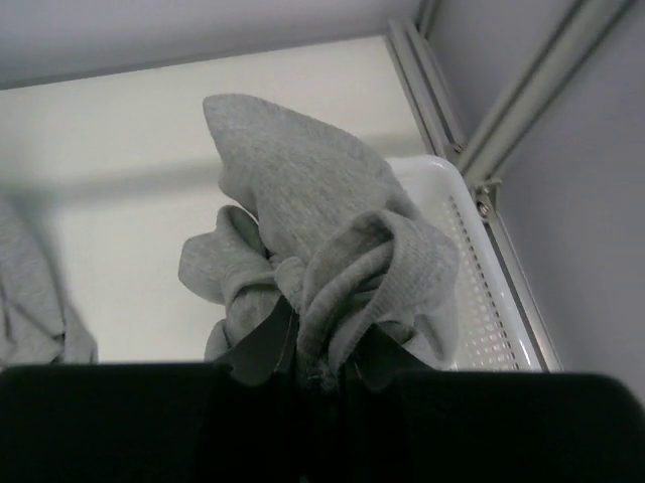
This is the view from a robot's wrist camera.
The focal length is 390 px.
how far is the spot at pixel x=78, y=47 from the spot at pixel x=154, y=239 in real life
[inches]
13.4 in.
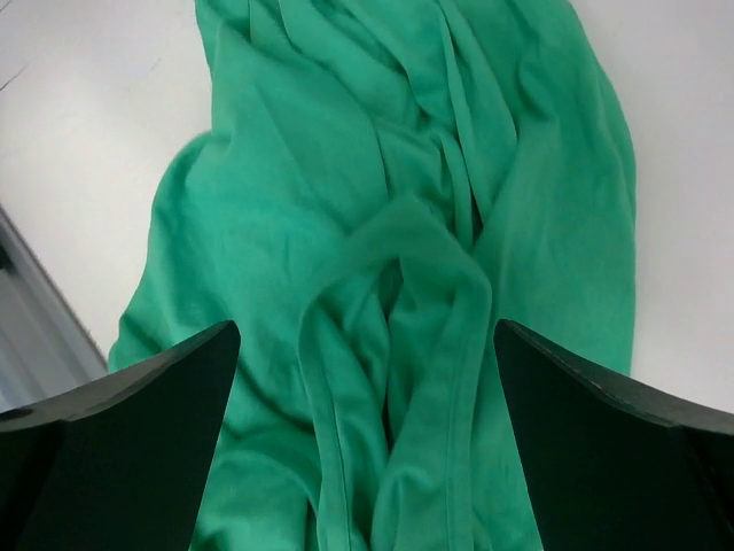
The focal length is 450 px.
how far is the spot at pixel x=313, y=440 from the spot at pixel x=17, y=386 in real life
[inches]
7.6 in.
